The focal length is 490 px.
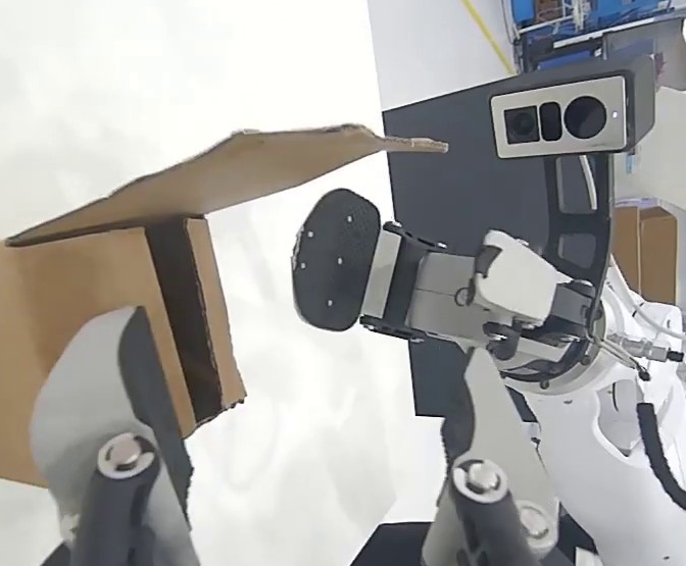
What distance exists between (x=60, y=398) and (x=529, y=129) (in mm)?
234

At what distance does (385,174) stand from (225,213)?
0.976ft

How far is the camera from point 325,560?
1.300 feet

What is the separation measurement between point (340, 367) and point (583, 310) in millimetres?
248

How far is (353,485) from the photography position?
0.457 m

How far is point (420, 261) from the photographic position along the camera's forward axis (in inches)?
9.45

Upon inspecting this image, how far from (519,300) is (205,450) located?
0.203 meters

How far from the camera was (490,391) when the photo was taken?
0.112m

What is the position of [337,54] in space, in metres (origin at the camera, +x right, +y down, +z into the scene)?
(-0.006, -0.220, 0.504)

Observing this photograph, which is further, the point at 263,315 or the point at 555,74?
the point at 263,315

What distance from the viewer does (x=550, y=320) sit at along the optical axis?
0.738 feet

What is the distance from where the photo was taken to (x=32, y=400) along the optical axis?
14.6 centimetres

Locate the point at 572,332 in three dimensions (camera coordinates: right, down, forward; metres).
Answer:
(0.109, 0.024, 0.236)

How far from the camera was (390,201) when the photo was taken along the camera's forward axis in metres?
0.596

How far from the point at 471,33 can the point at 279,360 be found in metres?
4.726

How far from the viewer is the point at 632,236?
1053 mm

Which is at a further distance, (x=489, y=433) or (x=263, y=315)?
(x=263, y=315)

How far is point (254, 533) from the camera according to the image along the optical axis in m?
0.317

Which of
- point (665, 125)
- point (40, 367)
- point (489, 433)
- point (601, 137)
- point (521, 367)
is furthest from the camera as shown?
point (665, 125)

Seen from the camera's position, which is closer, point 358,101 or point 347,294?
point 347,294

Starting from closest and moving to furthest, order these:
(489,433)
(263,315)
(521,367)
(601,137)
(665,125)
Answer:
(489,433) < (601,137) < (521,367) < (263,315) < (665,125)

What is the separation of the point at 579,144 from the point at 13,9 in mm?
258

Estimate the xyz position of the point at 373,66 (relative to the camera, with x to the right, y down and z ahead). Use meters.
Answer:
(0.032, -0.237, 0.575)
